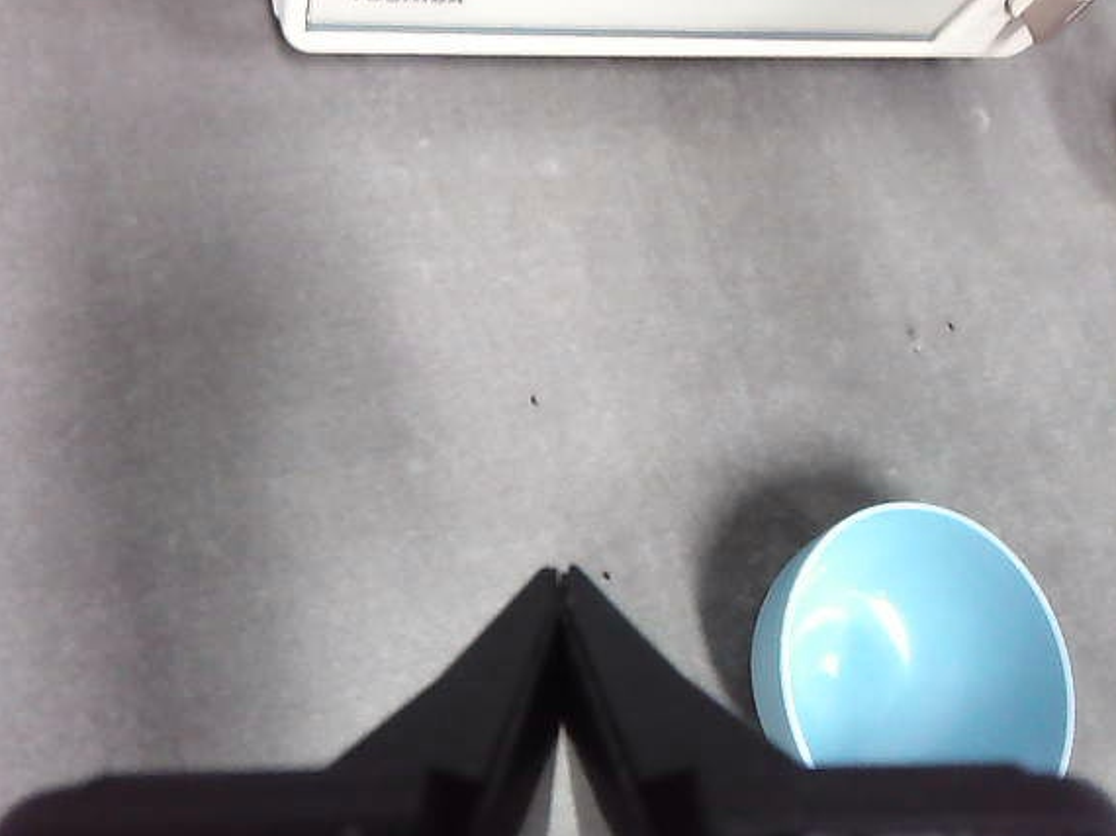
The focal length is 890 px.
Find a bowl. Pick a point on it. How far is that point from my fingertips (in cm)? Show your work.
Where the fingertips would meet: at (566, 629), depth ≈ 12.3 cm
Bowl: at (915, 639), depth ≈ 36.5 cm
Ahead = object depth − fingertip depth = 36.5 − 12.3 = 24.2 cm
Right of the fingertips ≈ 14.5 cm
Down from the fingertips ≈ 6.2 cm
Total distance = √(ahead² + right² + down²) = √(24.2² + 14.5² + 6.2²) = 28.9 cm
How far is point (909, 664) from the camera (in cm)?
36.4
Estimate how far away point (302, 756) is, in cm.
28.6
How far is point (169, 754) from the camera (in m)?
0.275
